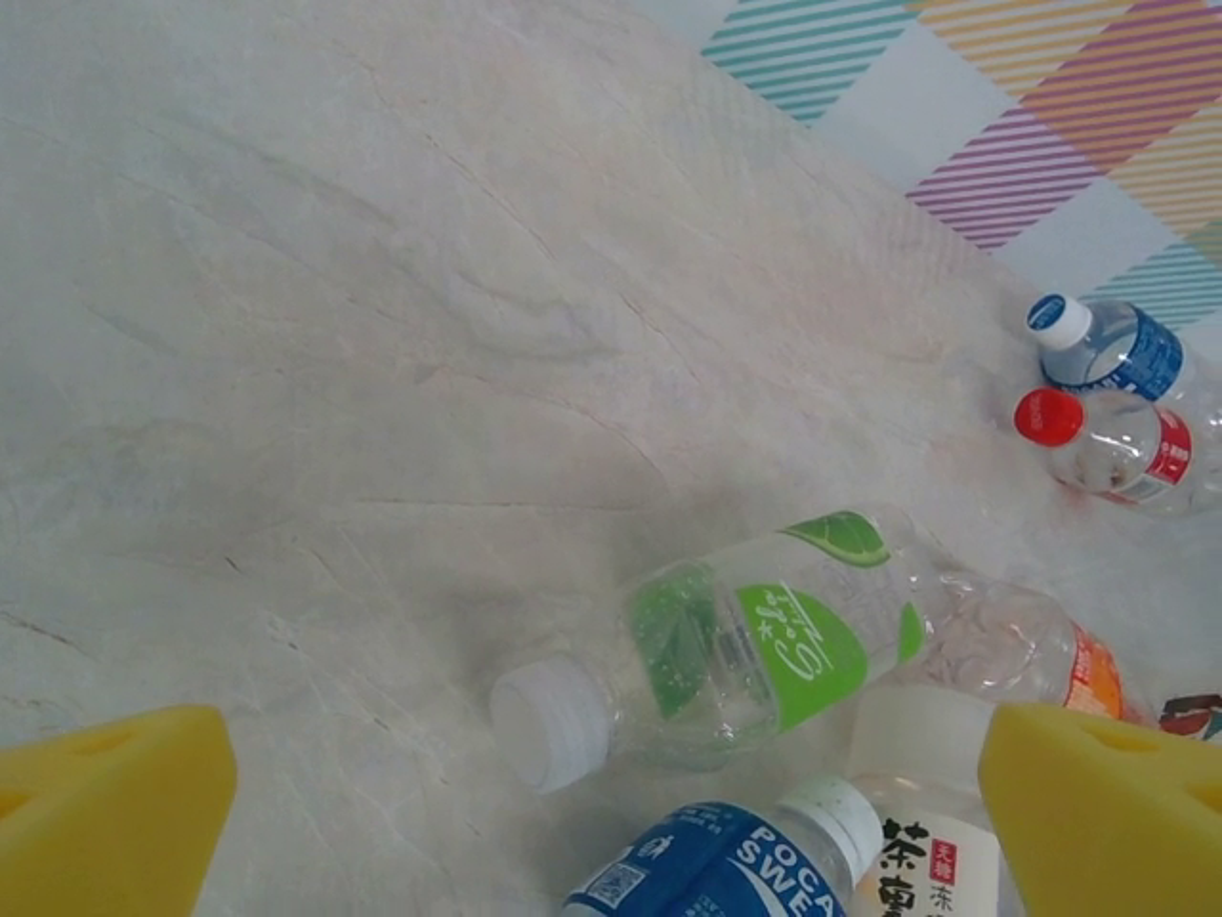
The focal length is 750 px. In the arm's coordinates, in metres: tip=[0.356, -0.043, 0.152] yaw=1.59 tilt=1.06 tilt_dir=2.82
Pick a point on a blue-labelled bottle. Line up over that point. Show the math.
Blue-labelled bottle: pixel (715, 858)
Going straight down, the gripper lands at: (339, 816)
Error right in the picture ≈ 0.082 m
Error up in the picture ≈ -0.011 m
Picture right, in the arm's axes = (cos(yaw), sin(yaw)) = (cos(1.59), sin(1.59)) = (-0.019, 1.000)
Picture up, in the arm's axes = (-sin(yaw), cos(yaw)) = (-1.000, -0.019)
Move = error right · picture right + error up · picture up = 0.082 · (-0.019, 1.000) + (-0.011) · (-1.000, -0.019) = (0.009, 0.082) m
Goal = tip + move = (0.356, -0.043) + (0.009, 0.082) = (0.365, 0.039) m
Length of the move = √(0.009² + 0.082²) = 0.082 m
Lined up before moving (within 0.02 m)? 0.082 ≥ 0.02, so no
